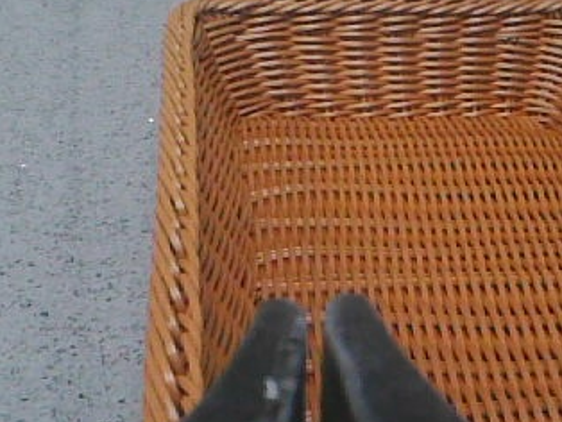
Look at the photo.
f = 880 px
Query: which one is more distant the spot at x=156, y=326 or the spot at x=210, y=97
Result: spot at x=210, y=97
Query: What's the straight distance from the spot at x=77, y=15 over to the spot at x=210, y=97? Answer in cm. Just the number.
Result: 20.4
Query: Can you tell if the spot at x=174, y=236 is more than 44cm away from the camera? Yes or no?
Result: no
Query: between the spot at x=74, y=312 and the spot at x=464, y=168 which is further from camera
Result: spot at x=464, y=168
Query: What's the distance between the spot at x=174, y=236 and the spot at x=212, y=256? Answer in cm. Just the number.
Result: 3.0
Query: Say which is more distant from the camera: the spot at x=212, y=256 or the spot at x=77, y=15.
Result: spot at x=77, y=15
